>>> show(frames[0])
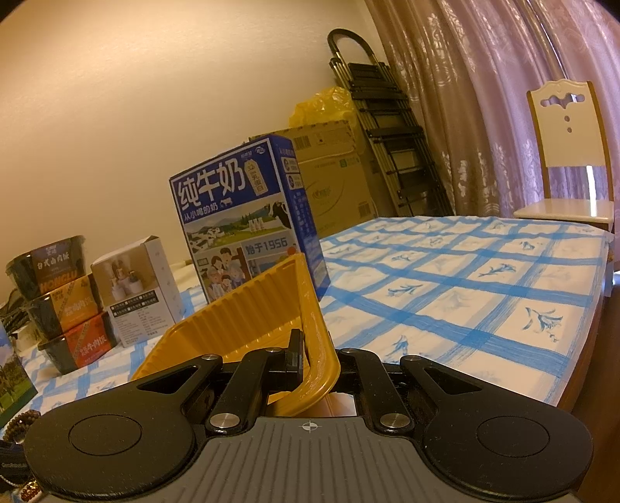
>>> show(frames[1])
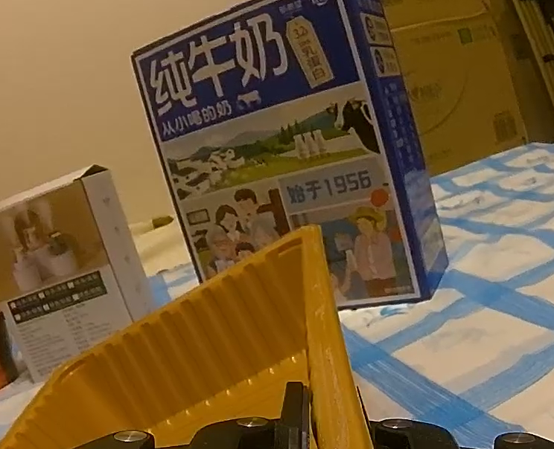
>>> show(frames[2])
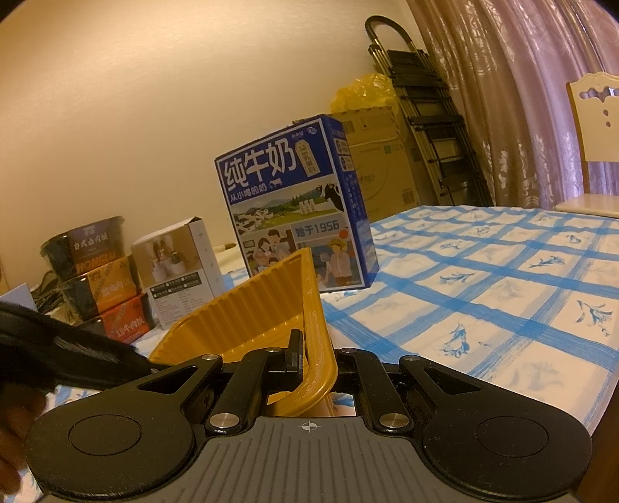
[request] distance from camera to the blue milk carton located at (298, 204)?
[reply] 46 cm.
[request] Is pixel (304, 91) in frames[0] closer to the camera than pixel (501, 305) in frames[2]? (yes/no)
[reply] No.
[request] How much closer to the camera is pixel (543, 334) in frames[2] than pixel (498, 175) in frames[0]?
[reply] 104 cm.
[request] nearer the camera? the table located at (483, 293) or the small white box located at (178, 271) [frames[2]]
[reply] The table.
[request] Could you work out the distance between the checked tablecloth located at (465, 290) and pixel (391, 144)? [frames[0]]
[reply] 142 cm.
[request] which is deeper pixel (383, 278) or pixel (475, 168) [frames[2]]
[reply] Pixel (475, 168).
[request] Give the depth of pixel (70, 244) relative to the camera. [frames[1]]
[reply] 52 cm.
